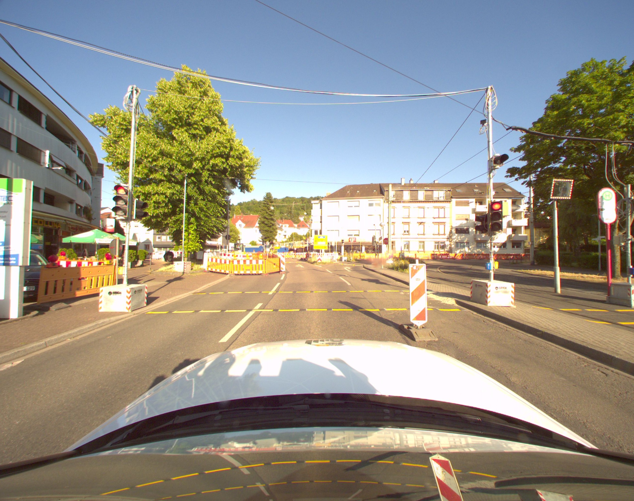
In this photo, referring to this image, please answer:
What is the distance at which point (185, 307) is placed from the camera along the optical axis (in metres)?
6.65

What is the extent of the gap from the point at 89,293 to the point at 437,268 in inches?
908

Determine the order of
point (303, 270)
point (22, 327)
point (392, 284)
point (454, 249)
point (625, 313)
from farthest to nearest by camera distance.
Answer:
1. point (454, 249)
2. point (303, 270)
3. point (392, 284)
4. point (625, 313)
5. point (22, 327)

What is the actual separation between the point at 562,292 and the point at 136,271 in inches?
919

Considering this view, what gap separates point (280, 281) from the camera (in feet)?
38.9

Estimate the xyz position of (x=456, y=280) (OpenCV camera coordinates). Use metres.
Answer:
(7.60, 1.72, 13.35)

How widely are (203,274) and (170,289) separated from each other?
564 cm

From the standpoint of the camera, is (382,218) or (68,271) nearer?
(68,271)

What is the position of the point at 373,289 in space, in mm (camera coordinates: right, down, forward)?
(2077, 1557, 9385)

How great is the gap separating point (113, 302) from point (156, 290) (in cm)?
345

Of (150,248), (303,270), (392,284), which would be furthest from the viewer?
(150,248)

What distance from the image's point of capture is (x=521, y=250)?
45874mm

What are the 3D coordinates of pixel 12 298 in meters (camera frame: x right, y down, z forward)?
(-6.82, 1.08, 5.24)

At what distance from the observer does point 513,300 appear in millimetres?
7434

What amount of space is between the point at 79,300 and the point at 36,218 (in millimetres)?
3039

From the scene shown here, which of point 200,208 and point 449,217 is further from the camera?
point 449,217

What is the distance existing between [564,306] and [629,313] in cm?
117

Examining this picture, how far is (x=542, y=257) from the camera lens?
80.6 feet

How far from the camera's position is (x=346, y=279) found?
12.6m

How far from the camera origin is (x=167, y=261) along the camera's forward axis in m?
28.7

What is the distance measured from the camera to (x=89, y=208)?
25.9m

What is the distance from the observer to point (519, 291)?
9.74 m

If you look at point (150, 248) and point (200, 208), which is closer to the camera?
point (200, 208)
